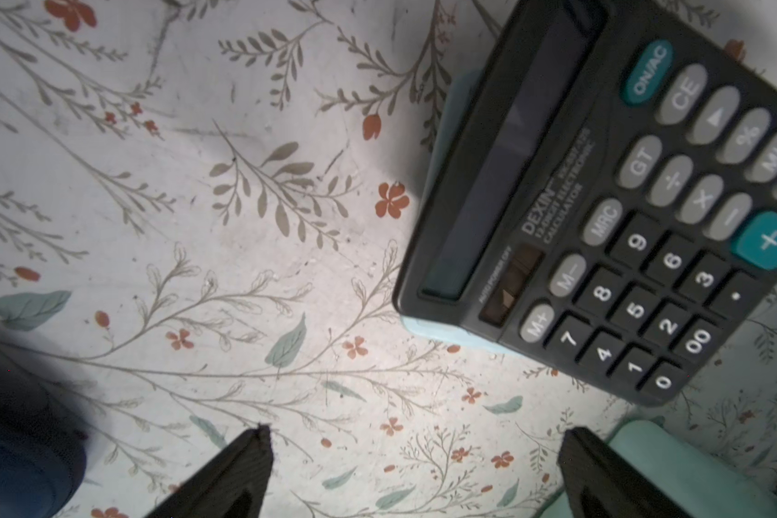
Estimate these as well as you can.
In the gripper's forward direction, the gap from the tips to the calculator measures 0.05 m.
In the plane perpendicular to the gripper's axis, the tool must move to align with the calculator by 0.08 m to the right and 0.06 m up.
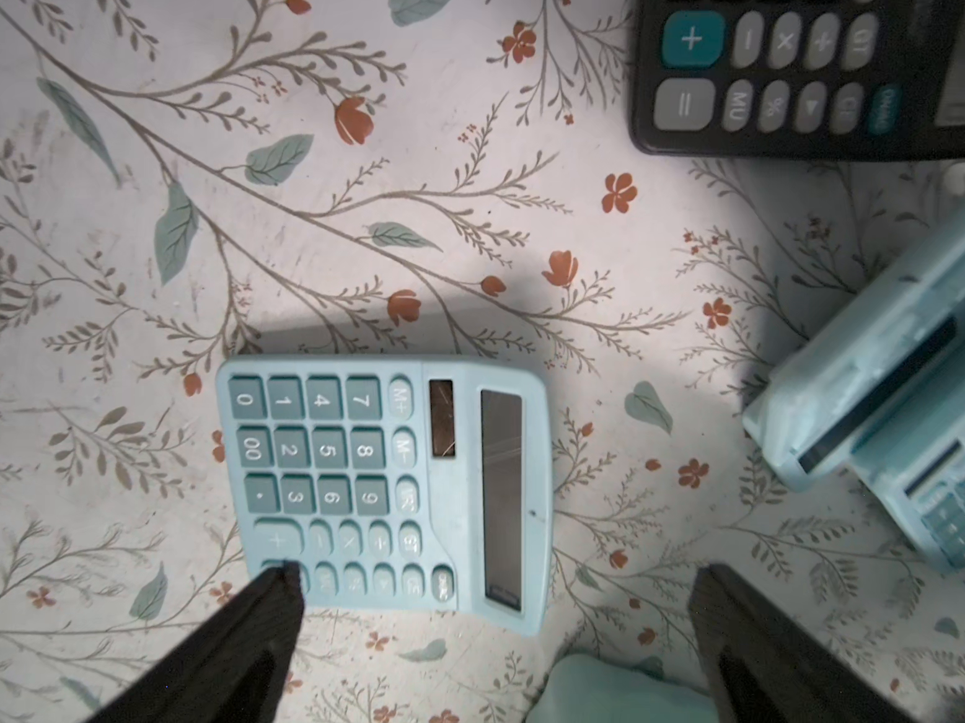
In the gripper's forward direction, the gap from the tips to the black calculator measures 0.13 m.
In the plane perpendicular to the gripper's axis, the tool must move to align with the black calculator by 0.11 m to the right and 0.11 m up.
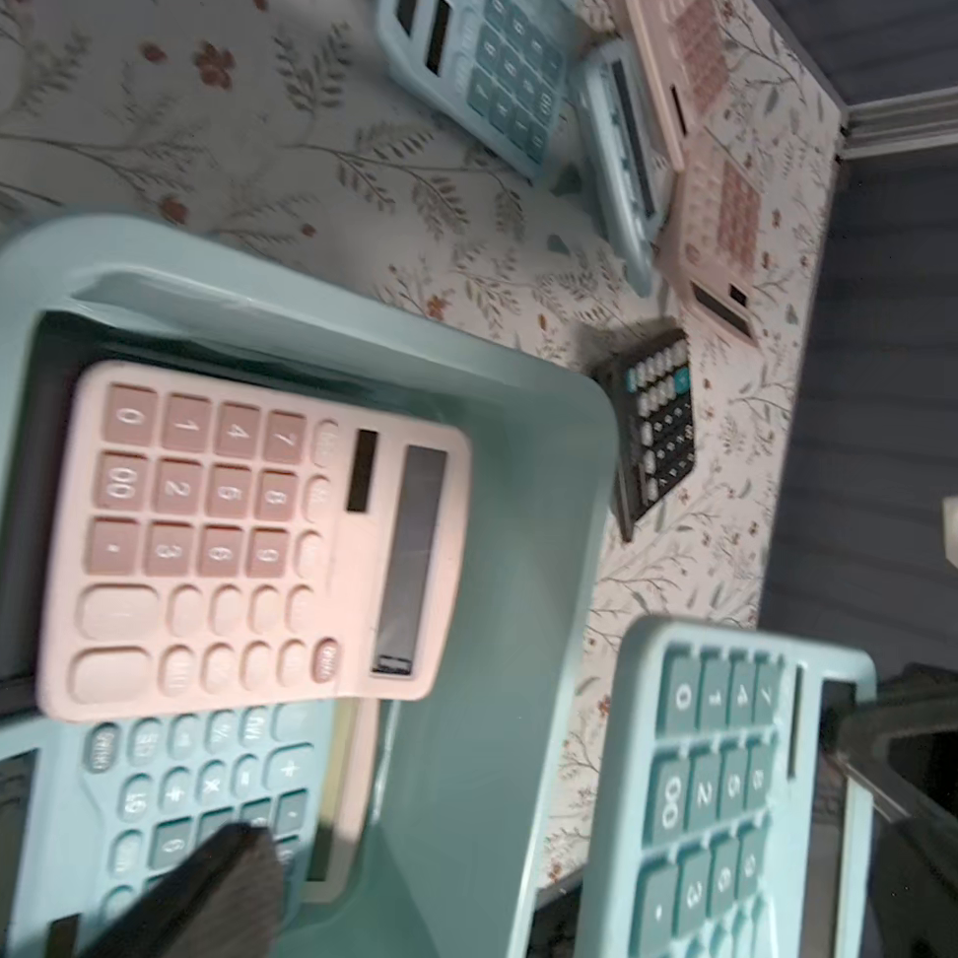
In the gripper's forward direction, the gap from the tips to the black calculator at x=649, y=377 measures 0.41 m.
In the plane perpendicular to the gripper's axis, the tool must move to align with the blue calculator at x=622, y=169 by 0.03 m to the right and 0.07 m up.
